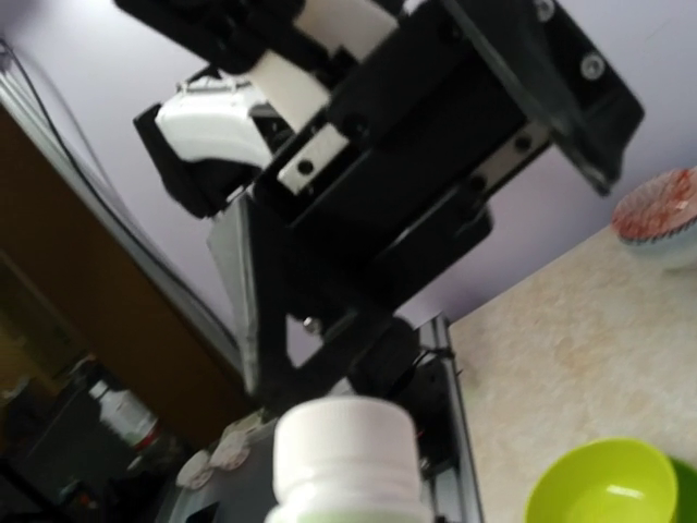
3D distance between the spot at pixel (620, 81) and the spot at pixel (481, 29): 4.7 centimeters
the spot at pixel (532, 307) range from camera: 69.0 centimeters
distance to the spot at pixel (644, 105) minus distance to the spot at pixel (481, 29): 58.0 centimeters
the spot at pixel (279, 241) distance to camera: 16.5 centimeters
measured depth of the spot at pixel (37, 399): 423.3 centimeters
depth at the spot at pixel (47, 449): 381.0 centimeters
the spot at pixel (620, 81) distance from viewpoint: 13.5 centimeters
